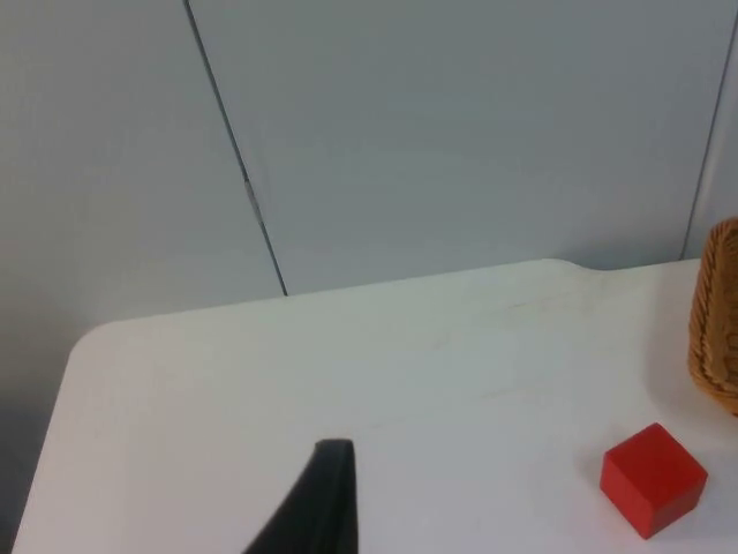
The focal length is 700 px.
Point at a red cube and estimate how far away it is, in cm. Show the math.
Pixel: (653, 478)
Edges: (622, 442), (682, 515)
Apparent size = sqrt((682 - 622)^2 + (515 - 442)^2) = 94 px
Actual size: about 6.2 cm
Depth = focal length * actual size / apparent size = 700 * 6.2 / 94 = 46.2 cm
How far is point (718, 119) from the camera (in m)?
0.596
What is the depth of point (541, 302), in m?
0.665
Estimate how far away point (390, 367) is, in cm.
63.2
